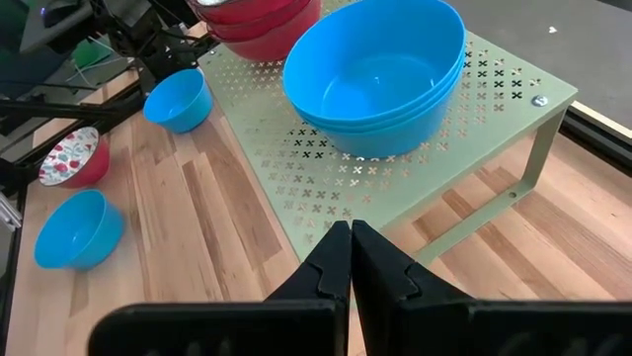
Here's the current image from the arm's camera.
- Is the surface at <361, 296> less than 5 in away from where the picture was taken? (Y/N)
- Y
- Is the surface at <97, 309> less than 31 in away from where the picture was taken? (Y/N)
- Y
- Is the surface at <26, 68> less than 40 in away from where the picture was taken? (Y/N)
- N
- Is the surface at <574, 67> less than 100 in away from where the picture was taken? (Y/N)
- Y
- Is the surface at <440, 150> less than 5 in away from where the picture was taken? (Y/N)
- N
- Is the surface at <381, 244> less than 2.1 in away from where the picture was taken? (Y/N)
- N
